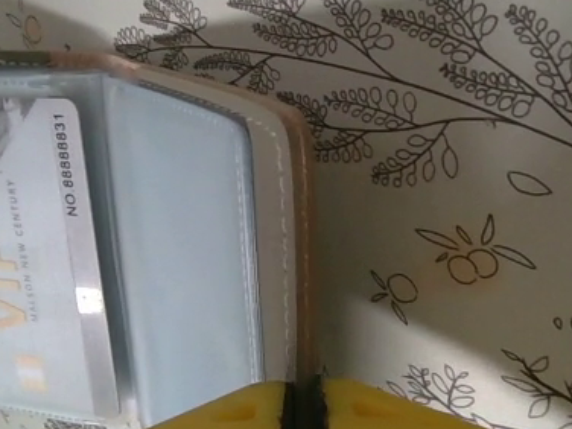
camera range to the point at <251, 317>:
10.8 cm
distance from the point at <198, 301> to the point at <309, 92>:
4.8 cm
the point at <314, 402> to the point at <41, 44> dist:
12.0 cm
range to the point at <250, 396>:
8.6 cm
farther from viewpoint the point at <314, 402> vs the point at <17, 174>:
the point at <17, 174>
